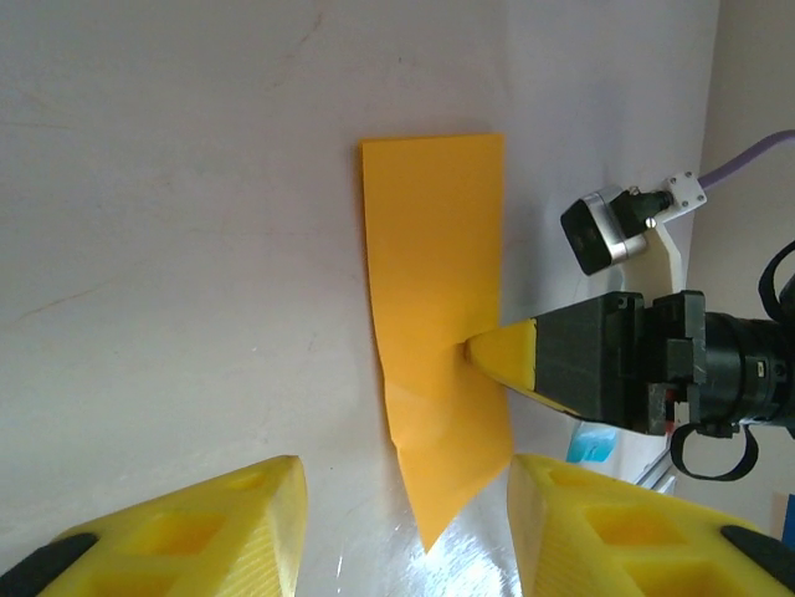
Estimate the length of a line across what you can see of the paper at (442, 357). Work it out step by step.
Physical size ≈ 21.1 cm
Endpoints: (432, 138), (450, 520)
Size in pixels = √((450 - 432)² + (520 - 138)²) = 382 px
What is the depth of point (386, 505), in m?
0.243
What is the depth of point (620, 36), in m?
0.367
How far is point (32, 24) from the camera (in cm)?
12.1
